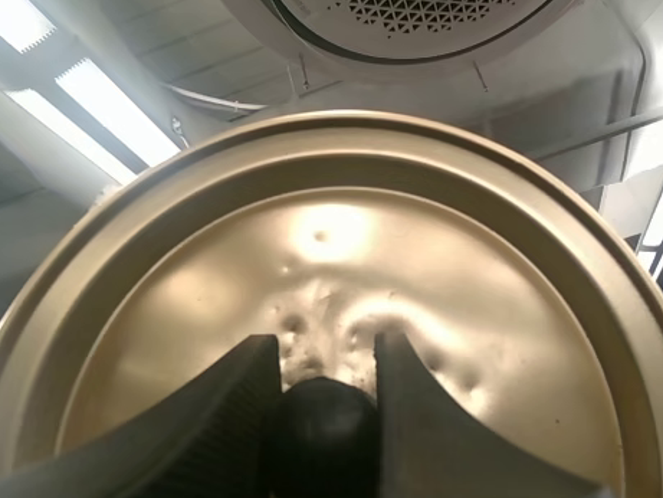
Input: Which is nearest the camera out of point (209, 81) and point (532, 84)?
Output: point (532, 84)
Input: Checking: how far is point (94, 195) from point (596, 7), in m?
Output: 1.93m
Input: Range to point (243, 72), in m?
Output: 2.70m
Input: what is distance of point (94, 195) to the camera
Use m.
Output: 2.06m
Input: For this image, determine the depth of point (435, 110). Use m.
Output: 1.96m
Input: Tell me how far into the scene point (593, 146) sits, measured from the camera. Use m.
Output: 2.15m
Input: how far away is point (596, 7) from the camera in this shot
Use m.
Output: 1.89m
